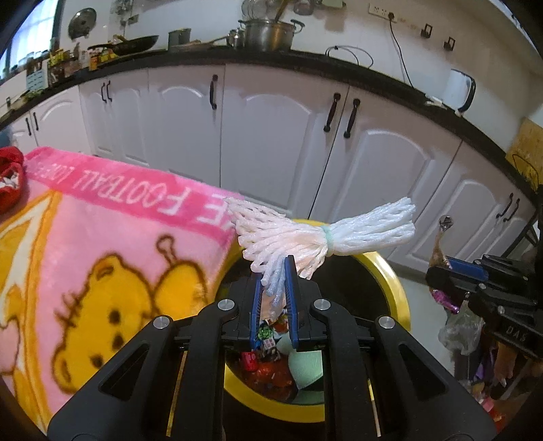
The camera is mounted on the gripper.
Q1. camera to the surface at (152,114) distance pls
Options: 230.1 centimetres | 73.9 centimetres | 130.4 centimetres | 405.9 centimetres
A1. 73.9 centimetres

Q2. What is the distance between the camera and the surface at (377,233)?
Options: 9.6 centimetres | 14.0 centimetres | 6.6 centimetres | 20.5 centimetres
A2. 14.0 centimetres

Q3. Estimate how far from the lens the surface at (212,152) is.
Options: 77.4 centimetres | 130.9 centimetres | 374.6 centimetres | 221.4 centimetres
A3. 77.4 centimetres

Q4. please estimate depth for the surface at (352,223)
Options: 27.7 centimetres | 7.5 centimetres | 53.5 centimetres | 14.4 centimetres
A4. 14.4 centimetres

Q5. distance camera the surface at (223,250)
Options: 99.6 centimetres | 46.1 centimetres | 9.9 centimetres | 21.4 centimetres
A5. 21.4 centimetres

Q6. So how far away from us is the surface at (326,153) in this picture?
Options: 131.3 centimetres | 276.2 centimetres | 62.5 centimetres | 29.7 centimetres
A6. 62.5 centimetres

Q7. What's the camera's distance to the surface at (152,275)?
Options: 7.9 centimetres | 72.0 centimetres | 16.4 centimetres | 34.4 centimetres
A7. 16.4 centimetres

